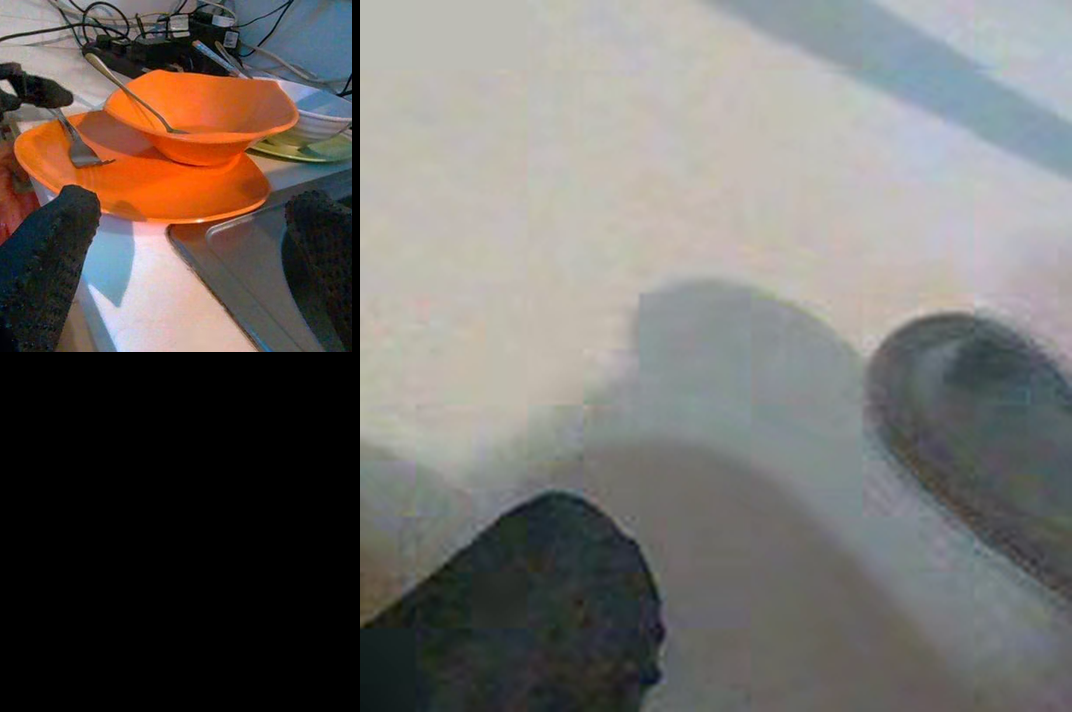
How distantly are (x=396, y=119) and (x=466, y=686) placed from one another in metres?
0.096

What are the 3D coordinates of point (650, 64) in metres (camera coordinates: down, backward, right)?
(-0.034, -0.175, -0.007)

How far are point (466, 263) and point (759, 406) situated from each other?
33 millimetres

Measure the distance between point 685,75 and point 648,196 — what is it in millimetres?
23

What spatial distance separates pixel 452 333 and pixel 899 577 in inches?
1.92

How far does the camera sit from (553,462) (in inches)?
5.30

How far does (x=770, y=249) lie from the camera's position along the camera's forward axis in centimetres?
15.7

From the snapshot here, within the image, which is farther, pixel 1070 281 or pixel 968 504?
pixel 1070 281

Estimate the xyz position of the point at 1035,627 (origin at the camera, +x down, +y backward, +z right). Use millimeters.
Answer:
(25, -128, 29)

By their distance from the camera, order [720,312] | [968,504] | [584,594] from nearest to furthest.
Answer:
[584,594], [968,504], [720,312]

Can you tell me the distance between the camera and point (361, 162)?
0.156 m

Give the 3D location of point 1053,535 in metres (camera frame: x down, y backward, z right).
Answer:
(0.015, -0.118, 0.028)

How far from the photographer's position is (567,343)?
0.473 ft

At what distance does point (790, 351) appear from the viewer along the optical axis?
0.484 ft

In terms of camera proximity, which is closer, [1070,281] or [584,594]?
[584,594]

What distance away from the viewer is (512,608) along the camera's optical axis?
3.40 inches

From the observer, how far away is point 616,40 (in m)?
0.177

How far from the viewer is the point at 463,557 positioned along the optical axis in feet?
0.314

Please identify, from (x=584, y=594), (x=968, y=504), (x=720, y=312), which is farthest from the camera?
(x=720, y=312)

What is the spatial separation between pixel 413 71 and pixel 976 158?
65 mm

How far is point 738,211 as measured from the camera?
0.527 ft
